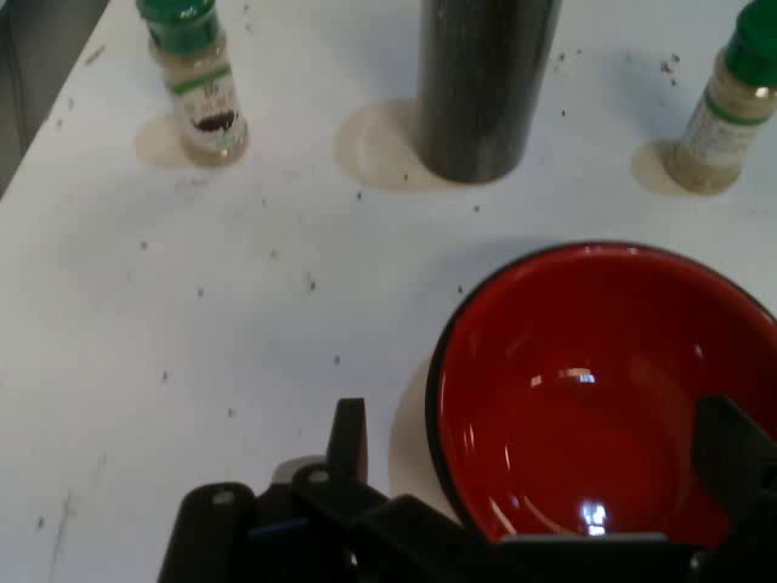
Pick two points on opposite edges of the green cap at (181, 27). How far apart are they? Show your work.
True span ~ 3.3 cm
Endpoints: (148, 27), (219, 27)
Apparent span = 219 - 148 = 71 px
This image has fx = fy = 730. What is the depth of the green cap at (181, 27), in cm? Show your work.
Distance = focal length * true span / apparent span = 730 * 3.3 / 71 = 33.9 cm
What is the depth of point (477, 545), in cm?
10.3
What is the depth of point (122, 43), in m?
0.468
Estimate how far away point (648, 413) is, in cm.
34.6
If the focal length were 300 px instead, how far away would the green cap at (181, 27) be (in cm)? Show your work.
Distance = focal length * true span / apparent span = 300 * 3.3 / 71 = 13.9 cm
